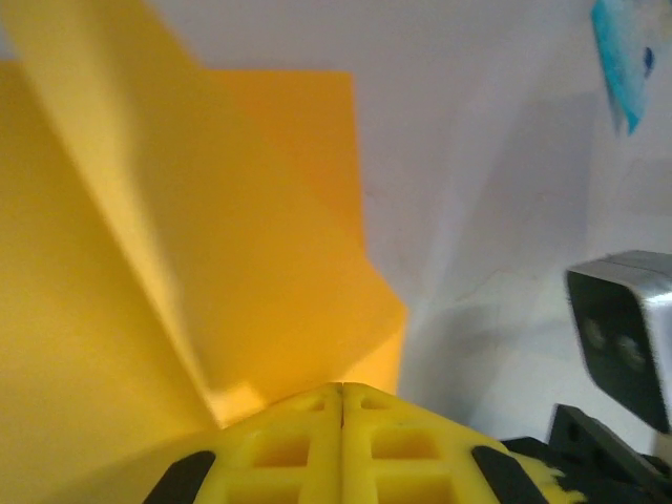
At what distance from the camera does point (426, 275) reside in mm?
142

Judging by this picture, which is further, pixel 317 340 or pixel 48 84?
pixel 317 340

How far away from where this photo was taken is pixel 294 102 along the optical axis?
9.9cm

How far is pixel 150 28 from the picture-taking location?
2.98 inches

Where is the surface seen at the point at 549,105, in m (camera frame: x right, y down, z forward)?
(0.104, -0.071, 0.200)

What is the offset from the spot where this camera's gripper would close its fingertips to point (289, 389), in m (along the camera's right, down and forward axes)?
(-0.013, -0.003, 0.002)

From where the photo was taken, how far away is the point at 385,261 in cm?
12.7

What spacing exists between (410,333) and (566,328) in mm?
156

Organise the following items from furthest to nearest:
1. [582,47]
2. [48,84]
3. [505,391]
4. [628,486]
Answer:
[582,47] > [505,391] > [628,486] > [48,84]

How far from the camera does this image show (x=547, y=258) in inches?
8.46

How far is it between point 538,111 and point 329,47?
131 mm

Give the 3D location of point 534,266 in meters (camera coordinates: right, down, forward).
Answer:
(0.099, 0.007, 0.205)

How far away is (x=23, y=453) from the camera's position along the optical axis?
0.068 m

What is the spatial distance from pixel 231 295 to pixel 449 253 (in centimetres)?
9.2

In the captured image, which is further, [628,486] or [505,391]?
[505,391]

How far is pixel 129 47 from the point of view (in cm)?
7.3

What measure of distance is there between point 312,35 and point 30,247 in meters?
0.076

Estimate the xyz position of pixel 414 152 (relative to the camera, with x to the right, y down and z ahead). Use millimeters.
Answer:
(25, -31, 131)

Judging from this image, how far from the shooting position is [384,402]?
0.265 ft

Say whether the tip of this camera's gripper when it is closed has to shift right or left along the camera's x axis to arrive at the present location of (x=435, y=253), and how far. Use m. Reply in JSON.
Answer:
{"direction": "right", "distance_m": 0.033}

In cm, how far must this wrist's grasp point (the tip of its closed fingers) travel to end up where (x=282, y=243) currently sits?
3.9

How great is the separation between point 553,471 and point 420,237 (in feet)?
0.270

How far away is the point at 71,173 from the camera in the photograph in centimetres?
6.9

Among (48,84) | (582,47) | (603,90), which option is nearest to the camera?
(48,84)

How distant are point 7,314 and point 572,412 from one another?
177 millimetres

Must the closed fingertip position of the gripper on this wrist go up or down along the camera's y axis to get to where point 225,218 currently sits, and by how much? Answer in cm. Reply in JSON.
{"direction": "up", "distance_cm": 4.2}

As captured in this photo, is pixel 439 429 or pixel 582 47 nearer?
pixel 439 429
